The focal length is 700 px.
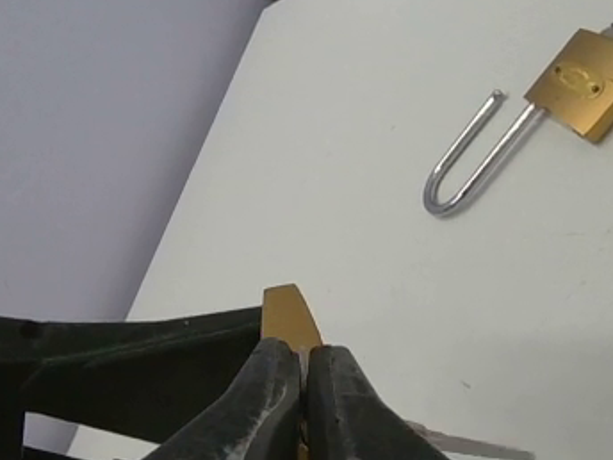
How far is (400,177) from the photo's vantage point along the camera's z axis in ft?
1.527

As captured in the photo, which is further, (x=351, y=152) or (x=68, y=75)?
(x=68, y=75)

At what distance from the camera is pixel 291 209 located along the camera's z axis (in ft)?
1.874

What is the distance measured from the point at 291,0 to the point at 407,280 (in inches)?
19.69

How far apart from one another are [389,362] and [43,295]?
19.33 inches

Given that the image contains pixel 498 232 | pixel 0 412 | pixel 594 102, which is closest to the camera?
pixel 0 412

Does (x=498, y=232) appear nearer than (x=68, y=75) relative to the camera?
Yes

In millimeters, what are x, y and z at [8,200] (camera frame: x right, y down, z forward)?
(-311, -30, 735)

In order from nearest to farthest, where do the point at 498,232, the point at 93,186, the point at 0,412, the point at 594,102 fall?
the point at 0,412 < the point at 594,102 < the point at 498,232 < the point at 93,186

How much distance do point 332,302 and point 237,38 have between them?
527 millimetres

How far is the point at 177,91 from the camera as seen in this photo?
84.3 centimetres

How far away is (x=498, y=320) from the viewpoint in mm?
339

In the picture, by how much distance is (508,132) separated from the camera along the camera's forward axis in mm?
392

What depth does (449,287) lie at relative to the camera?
14.83 inches

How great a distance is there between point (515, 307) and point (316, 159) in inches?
10.92

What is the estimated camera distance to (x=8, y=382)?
8.02 inches

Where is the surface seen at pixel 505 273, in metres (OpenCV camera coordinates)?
(0.100, 0.022, 0.349)

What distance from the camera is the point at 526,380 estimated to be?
308 mm

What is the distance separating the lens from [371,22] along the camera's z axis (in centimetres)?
61.4

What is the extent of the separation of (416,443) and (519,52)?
0.382m

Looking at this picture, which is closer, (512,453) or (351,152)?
(512,453)

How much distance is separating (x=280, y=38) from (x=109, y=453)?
46.6cm

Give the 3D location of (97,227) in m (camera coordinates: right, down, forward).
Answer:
(-0.233, -0.002, 0.785)
